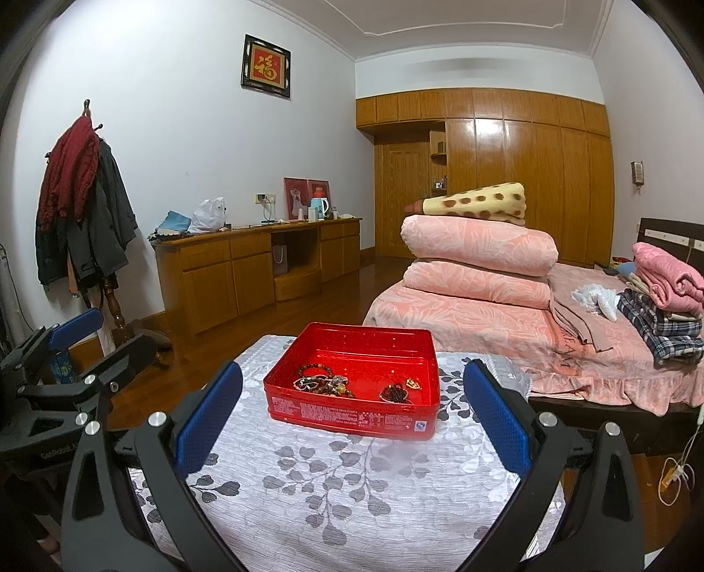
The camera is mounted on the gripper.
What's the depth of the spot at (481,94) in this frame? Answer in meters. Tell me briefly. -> Looks like 2.50 m.
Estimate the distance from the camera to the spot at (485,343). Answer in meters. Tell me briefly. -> Its depth is about 0.79 m.
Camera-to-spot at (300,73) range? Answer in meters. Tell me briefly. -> 2.35 m or so.
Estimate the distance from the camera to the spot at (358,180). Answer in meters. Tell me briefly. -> 3.73 m from the camera.
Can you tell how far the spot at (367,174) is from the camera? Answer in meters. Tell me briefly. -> 3.91 m, roughly.
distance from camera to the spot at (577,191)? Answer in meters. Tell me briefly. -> Around 2.26 m.
